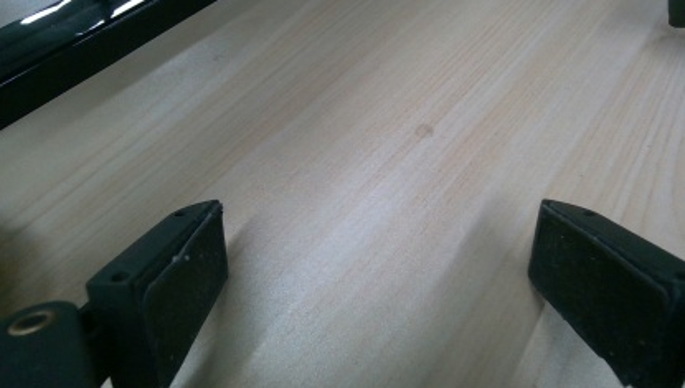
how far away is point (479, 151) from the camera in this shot About 11.9 cm from the camera.
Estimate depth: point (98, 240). 10.4 cm or so.
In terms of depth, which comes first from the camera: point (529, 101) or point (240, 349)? It's point (240, 349).
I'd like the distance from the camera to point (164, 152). Looks like 11.9 cm.
